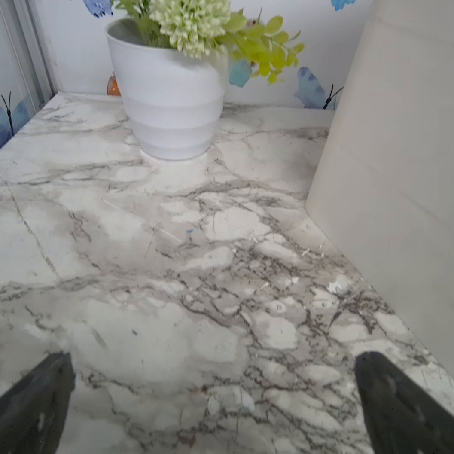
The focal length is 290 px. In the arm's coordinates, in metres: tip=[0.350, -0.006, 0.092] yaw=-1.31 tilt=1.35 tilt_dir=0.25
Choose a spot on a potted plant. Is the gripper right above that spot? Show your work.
Potted plant: pixel (180, 32)
Where the gripper would land: (200, 442)
Gap right in the picture ≈ -0.023 m
Gap up in the picture ≈ 0.198 m
Picture right, in the arm's axes = (cos(yaw), sin(yaw)) = (cos(-1.31), sin(-1.31)) = (0.258, -0.966)
Picture up, in the arm's axes = (-sin(yaw), cos(yaw)) = (0.966, 0.258)
Move = gap right · picture right + gap up · picture up = -0.023 · (0.258, -0.966) + 0.198 · (0.966, 0.258) = (0.185, 0.073) m
Goal = tip + move = (0.350, -0.006) + (0.185, 0.073) = (0.535, 0.067) m
Distance to move = √(0.185² + 0.073²) = 0.199 m
Lined up (within 0.02 m)? 0.199 ≥ 0.02, so no
